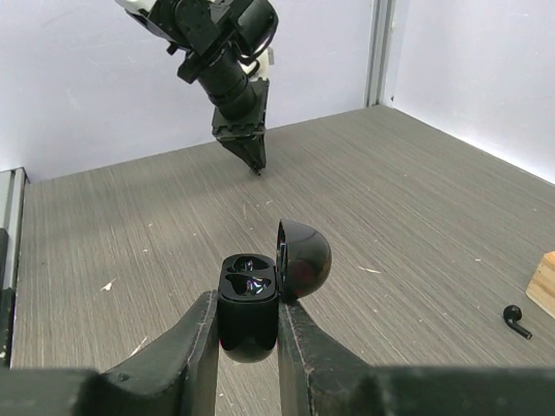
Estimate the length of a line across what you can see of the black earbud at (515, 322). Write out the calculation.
Real size ≈ 2.8 cm
Edge pixels: (508, 306), (521, 335)
Apparent size = √((521 − 508)² + (335 − 306)²) = 32 px
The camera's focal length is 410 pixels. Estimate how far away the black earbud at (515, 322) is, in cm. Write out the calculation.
Distance from the camera = focal length × real size / apparent size = 410 × 2.8 / 32 = 35.9 cm
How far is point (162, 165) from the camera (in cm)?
68.7
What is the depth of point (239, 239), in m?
0.509
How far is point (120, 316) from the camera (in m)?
0.416
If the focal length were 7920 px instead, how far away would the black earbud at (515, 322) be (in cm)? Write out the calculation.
Distance from the camera = focal length × real size / apparent size = 7920 × 2.8 / 32 = 693.0 cm
